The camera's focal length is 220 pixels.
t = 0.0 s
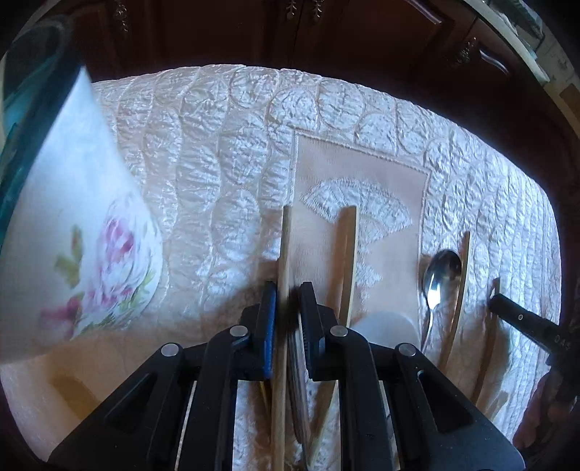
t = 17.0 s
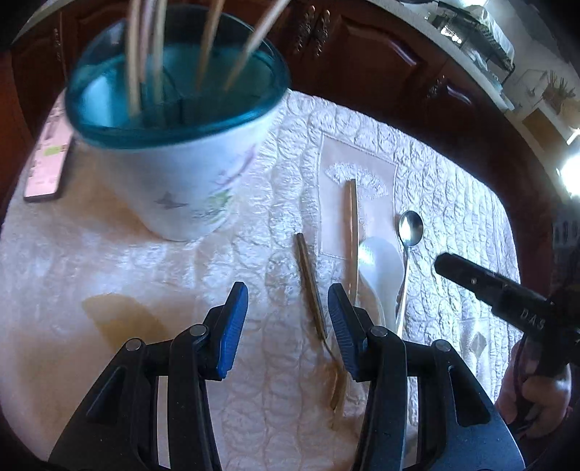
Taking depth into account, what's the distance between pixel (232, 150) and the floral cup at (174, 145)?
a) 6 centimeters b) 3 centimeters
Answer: b) 3 centimeters
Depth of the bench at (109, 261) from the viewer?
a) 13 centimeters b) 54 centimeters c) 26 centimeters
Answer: a) 13 centimeters
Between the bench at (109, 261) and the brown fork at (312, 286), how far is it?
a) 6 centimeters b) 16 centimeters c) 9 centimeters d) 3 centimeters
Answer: b) 16 centimeters
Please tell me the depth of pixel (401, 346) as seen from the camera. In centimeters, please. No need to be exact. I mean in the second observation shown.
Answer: 7 centimeters
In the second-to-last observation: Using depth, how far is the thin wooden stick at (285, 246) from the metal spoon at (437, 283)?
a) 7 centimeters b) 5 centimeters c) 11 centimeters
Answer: c) 11 centimeters
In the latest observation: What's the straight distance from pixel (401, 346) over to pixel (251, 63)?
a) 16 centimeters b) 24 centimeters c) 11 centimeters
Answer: a) 16 centimeters
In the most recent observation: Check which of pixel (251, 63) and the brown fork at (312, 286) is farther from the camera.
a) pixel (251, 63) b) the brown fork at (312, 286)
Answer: b) the brown fork at (312, 286)
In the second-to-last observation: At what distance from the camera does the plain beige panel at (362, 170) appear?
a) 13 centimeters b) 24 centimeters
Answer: a) 13 centimeters
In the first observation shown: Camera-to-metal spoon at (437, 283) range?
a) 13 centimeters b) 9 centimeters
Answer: a) 13 centimeters
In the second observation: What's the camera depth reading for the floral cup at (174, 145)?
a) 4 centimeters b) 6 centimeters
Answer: b) 6 centimeters
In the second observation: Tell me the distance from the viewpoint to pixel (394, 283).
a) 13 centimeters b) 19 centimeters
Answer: b) 19 centimeters
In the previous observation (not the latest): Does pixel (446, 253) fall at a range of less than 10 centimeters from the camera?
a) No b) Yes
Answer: a) No
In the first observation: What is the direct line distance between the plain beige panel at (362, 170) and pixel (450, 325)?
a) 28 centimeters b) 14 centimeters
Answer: b) 14 centimeters
